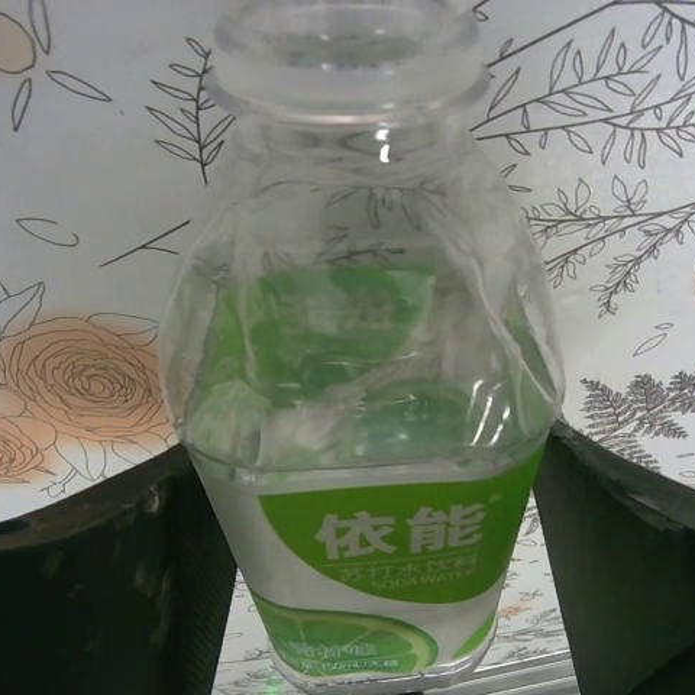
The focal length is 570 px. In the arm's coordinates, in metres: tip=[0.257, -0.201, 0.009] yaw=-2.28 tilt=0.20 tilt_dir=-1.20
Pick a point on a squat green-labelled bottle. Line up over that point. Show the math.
Squat green-labelled bottle: pixel (362, 362)
Going straight down, the gripper lands at: (390, 420)
Gap right in the image ≈ -0.007 m
Gap up in the image ≈ 0.054 m
Image right, in the arm's axes = (cos(yaw), sin(yaw)) = (cos(-2.28), sin(-2.28)) = (-0.651, -0.759)
Image up, in the arm's axes = (-sin(yaw), cos(yaw)) = (0.759, -0.651)
Move = gap right * image right + gap up * image up = -0.007 * (-0.651, -0.759) + 0.054 * (0.759, -0.651) = (0.046, -0.030) m
Goal = tip + move = (0.257, -0.201) + (0.046, -0.030) = (0.303, -0.231) m
Length of the move = sqrt(0.046^2 + (-0.030)^2) = 0.055 m
Lined up before the move (within 0.02 m)? 0.055 >= 0.02, so no
